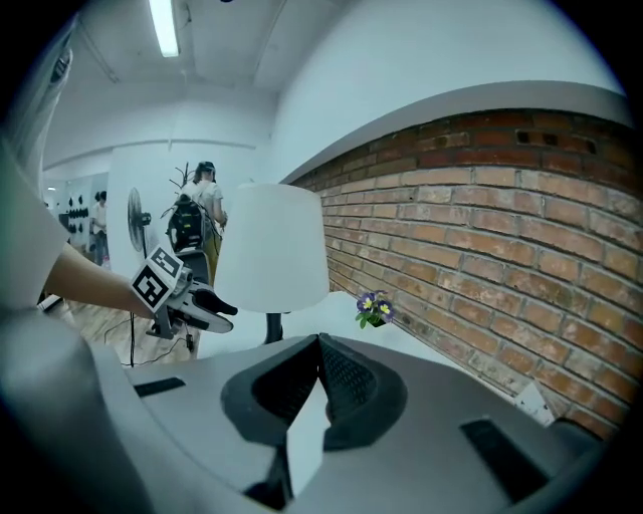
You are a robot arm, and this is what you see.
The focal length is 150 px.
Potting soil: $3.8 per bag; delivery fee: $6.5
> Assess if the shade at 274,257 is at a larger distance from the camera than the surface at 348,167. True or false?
False
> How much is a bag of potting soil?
A bag of potting soil costs $3.8.
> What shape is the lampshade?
It is like a cylinder that narrows slightly toward the top.
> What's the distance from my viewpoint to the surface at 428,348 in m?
Looks like 0.366 metres.
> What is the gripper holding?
The gripper does not appear to be holding anything.
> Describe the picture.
A wrist or hand-held gripper camera looks over a white surface with a white-shaded lamp and a small purple and yellow flower beside a brick wall, with another gripper on the left and people in the background.
